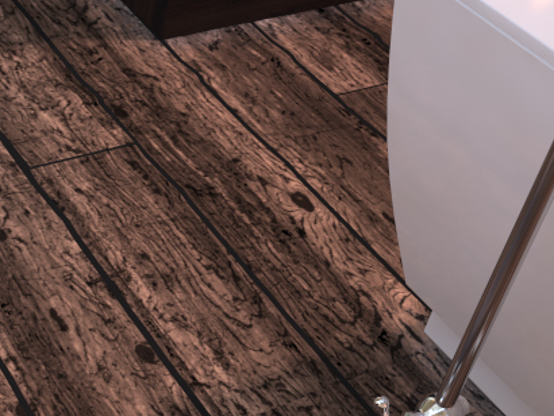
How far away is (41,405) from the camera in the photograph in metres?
1.59

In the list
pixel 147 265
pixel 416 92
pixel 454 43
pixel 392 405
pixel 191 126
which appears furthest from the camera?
pixel 191 126

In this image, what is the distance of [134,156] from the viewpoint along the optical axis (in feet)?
6.69

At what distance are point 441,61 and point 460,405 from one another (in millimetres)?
406

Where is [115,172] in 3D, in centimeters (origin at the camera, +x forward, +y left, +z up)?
(200, 27, 6)

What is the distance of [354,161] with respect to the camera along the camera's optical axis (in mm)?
2131

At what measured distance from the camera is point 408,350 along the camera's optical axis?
5.89 feet

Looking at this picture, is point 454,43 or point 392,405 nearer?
point 454,43

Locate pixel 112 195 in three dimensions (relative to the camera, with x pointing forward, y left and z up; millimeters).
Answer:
(1949, 268, 20)

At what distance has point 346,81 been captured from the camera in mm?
2332

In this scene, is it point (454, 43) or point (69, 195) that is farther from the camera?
point (69, 195)

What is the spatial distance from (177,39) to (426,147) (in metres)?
1.02

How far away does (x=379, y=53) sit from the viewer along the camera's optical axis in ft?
7.98

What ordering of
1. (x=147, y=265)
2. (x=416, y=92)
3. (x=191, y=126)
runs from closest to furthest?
(x=416, y=92) → (x=147, y=265) → (x=191, y=126)

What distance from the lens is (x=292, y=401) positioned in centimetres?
168

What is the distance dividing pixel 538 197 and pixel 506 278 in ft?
0.38

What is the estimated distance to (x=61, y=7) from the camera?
2.38 meters

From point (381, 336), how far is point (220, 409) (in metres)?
0.29

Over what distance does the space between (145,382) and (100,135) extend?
564 mm

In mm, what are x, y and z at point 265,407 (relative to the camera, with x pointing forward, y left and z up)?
(1666, 18, -271)

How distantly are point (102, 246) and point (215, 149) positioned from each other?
336mm

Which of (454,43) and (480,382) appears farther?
(480,382)

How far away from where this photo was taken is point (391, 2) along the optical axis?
103 inches
